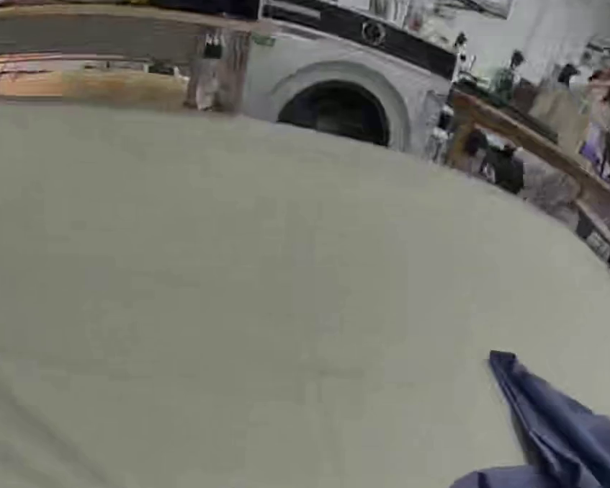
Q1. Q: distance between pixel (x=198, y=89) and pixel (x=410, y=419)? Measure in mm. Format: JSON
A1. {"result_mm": 1038}

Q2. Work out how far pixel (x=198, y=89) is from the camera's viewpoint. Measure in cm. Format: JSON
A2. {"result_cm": 106.6}

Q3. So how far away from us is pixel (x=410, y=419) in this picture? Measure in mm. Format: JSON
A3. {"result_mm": 242}

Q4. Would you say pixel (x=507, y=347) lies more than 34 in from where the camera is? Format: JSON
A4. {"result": false}

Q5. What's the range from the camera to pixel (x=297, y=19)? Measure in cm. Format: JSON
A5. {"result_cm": 98.1}

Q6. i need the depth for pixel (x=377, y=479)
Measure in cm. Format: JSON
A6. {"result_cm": 19.5}

